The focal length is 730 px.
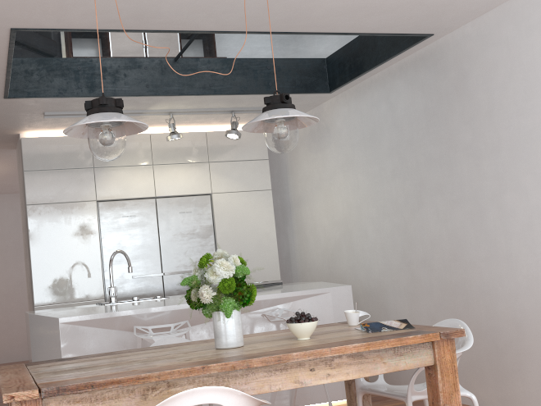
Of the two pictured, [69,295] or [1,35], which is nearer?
[1,35]

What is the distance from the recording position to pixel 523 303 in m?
4.47

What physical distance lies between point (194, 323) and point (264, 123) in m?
2.05

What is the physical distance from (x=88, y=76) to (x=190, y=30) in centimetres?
156

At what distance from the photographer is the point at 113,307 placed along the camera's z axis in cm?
505

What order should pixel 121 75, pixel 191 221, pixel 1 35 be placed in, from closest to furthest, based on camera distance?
pixel 1 35 → pixel 121 75 → pixel 191 221

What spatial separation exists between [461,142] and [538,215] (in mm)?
822

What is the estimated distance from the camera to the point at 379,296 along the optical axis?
6031 millimetres

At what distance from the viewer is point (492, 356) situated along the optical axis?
4759 millimetres

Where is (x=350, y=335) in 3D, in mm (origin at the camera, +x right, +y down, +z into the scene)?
(358, 597, 3279)

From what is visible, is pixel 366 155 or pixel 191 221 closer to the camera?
pixel 366 155

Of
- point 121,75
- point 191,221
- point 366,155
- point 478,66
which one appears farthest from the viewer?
point 191,221

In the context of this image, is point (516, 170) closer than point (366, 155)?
Yes

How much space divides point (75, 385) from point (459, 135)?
3.28 m

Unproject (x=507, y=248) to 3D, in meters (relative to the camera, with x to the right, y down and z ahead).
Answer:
(1.46, 0.28, 4.57)

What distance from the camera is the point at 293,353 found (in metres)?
2.85

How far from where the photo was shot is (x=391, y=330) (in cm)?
334

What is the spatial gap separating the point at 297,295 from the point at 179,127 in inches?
103

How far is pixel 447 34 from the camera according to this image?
500 centimetres

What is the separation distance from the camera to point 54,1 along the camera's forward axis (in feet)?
11.9

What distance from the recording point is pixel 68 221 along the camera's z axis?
21.6ft

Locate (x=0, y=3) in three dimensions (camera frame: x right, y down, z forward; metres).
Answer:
(-1.35, -0.99, 3.57)

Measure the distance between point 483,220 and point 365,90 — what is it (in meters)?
1.73
